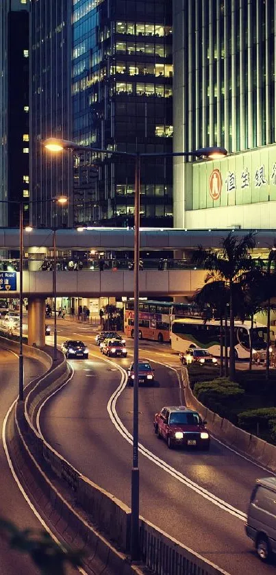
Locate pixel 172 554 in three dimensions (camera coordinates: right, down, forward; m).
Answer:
(0.61, 4.74, 15.79)

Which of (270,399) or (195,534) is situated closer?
(195,534)

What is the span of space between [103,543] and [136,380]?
4463 millimetres

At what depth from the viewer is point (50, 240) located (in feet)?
253

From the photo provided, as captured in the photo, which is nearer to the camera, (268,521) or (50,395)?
(268,521)

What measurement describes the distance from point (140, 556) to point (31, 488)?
10.0 m

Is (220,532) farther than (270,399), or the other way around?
(270,399)

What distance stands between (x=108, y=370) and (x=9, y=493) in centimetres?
4194

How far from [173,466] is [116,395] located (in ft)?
72.8

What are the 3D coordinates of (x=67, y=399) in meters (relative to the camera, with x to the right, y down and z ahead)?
(-4.16, 6.59, 52.47)

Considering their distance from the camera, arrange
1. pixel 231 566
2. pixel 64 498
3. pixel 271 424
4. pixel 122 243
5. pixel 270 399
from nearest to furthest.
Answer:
pixel 231 566, pixel 64 498, pixel 271 424, pixel 270 399, pixel 122 243

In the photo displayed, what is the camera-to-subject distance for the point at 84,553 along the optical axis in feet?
14.2

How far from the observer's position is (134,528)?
61.5 feet

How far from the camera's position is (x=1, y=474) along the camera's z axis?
30.4 meters

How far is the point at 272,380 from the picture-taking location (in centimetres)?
5541

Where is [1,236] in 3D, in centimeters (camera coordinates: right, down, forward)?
(-1152, -434, 7519)

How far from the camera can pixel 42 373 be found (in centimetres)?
7000

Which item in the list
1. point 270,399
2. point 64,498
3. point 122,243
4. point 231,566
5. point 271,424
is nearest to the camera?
point 231,566

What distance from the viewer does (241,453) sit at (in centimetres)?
3544

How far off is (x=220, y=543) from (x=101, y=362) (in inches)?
2173

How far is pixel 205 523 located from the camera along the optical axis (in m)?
23.3

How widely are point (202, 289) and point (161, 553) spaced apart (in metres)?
41.0

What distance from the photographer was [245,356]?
76000 mm
